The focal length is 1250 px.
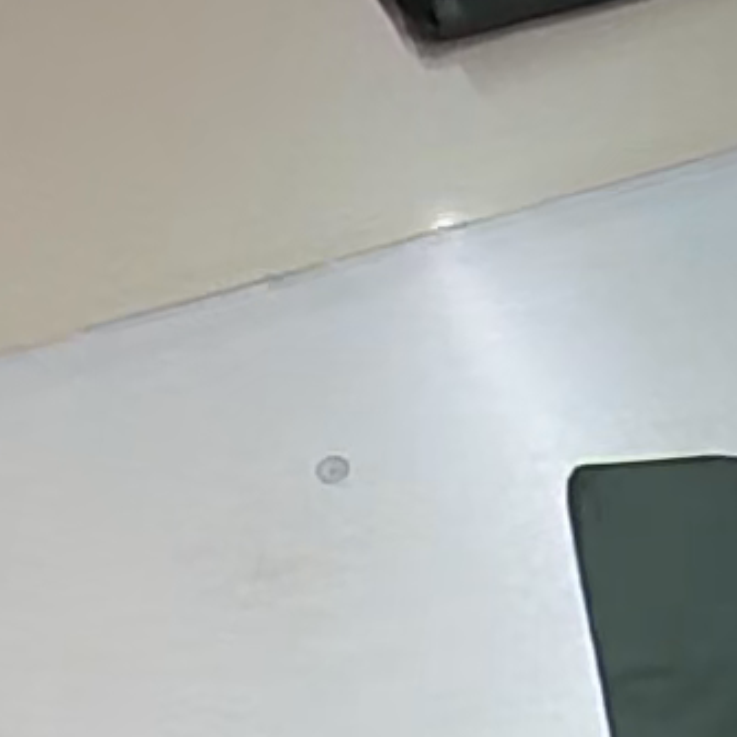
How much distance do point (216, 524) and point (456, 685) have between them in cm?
12.4

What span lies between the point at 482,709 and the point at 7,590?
19.8 cm

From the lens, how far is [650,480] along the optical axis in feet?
1.719

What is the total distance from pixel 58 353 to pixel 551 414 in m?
0.232

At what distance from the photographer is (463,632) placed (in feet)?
1.588

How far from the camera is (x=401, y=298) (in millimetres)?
603

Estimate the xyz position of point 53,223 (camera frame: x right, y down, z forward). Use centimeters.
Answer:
(-41.6, -19.3, 165.2)

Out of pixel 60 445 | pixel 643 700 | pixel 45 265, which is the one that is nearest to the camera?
pixel 643 700

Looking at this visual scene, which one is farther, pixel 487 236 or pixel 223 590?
pixel 487 236

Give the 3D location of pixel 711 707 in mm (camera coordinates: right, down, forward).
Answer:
(123, 121, 454)

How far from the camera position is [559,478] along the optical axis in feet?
1.719

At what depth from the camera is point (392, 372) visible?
22.48 inches

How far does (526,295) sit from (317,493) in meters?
0.140

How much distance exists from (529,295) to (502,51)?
0.700 feet

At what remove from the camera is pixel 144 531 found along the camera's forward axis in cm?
53.4

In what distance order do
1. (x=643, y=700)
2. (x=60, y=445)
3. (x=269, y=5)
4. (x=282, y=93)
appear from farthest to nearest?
1. (x=282, y=93)
2. (x=269, y=5)
3. (x=60, y=445)
4. (x=643, y=700)

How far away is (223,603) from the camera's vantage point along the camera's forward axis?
19.84 inches

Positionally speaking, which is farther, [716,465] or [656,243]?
[656,243]

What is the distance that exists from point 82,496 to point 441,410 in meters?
0.160

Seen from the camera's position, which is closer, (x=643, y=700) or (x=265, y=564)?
(x=643, y=700)

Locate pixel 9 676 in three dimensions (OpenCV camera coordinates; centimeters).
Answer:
(-13.6, 11.6, 48.7)

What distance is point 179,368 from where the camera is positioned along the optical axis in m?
0.585

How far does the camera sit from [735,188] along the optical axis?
0.631m
